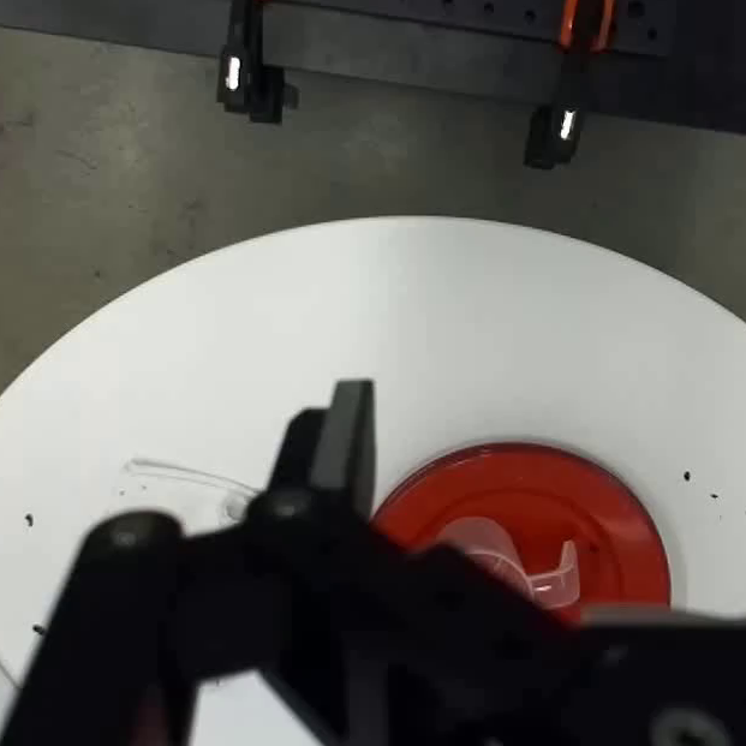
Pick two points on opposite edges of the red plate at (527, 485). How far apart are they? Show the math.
Physical span ~ 22.0 cm
Edge pixels: (420, 470), (669, 581)
Span in the image = sqrt((669 - 420)**2 + (581 - 470)**2) = 273 px
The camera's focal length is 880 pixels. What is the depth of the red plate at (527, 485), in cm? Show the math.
Distance from the camera = focal length * physical span / span in the image = 880 * 22.0 / 273 = 70.9 cm
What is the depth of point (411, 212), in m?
1.476
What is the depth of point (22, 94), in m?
1.423
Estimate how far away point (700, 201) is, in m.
1.494
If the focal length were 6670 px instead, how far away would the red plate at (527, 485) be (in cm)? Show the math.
Distance from the camera = focal length * physical span / span in the image = 6670 * 22.0 / 273 = 537.5 cm
